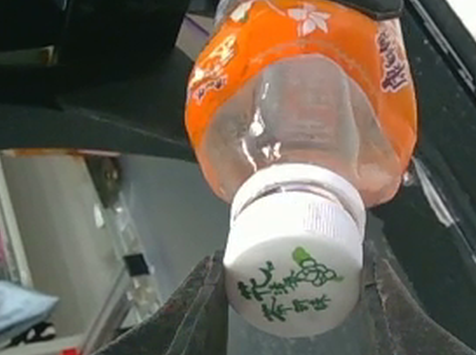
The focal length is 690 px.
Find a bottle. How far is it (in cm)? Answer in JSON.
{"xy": [302, 105], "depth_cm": 16.2}
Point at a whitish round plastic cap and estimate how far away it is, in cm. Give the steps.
Location: (299, 218)
Endpoints: (287, 337), (301, 165)
Size in the image = √((301 − 287)² + (337 − 165)²) = 173 px
Actual size ≈ 3.6 cm
Distance from the camera = focal length × actual size ÷ size in the image = 690 × 3.6 ÷ 173 = 14.4 cm
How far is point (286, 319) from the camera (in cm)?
14.0
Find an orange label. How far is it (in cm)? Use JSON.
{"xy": [272, 23], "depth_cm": 17.2}
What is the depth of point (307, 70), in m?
0.17
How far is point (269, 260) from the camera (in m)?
0.13
